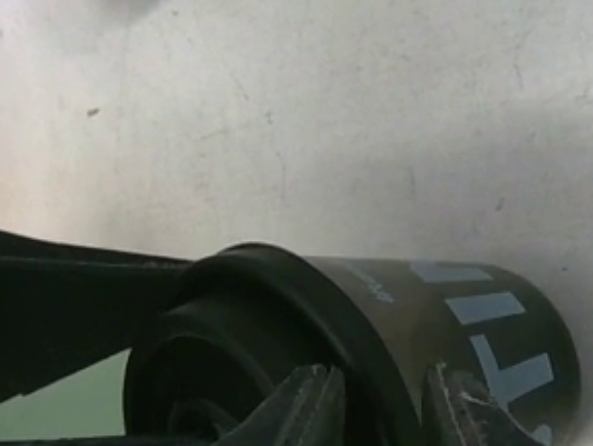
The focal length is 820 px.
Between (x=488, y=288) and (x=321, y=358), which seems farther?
(x=488, y=288)

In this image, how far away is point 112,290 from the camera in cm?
20.6

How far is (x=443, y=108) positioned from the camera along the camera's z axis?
258 millimetres

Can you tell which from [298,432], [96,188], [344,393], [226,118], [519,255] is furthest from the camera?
[96,188]

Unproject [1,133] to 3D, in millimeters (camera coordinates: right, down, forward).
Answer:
(-184, -56, 534)

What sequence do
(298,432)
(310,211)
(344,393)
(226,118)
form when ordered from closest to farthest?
(298,432) → (344,393) → (310,211) → (226,118)

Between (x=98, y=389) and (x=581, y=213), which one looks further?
(x=98, y=389)

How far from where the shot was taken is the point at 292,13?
31.2cm

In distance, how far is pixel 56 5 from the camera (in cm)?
46.4

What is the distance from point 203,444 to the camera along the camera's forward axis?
0.170m

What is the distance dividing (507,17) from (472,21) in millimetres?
13

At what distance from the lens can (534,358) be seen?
20.3 cm

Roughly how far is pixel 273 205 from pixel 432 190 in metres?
0.083

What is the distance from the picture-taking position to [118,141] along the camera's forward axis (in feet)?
1.377

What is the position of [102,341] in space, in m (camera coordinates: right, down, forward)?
(-0.050, 0.031, 0.217)

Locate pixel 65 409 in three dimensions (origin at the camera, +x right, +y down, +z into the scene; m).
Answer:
(-0.101, 0.083, 0.369)

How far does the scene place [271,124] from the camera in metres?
0.325

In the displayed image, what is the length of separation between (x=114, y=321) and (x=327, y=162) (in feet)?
0.381

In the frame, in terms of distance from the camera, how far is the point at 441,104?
25.9 cm

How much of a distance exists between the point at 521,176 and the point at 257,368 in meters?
0.115

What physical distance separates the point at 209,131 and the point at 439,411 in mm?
254

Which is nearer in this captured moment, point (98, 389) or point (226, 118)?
point (226, 118)

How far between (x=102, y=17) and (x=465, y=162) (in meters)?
0.243
